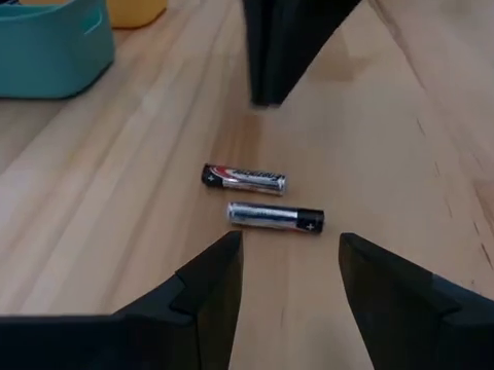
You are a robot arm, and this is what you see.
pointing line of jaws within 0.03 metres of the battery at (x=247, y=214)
yes
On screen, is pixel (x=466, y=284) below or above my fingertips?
below
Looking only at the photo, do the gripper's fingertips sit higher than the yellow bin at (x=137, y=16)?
no
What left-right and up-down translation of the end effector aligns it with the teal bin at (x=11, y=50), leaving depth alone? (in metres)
left by 0.170 metres, up by 0.066 metres
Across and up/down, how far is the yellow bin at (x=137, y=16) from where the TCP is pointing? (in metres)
left by 0.134 metres, up by 0.104 metres
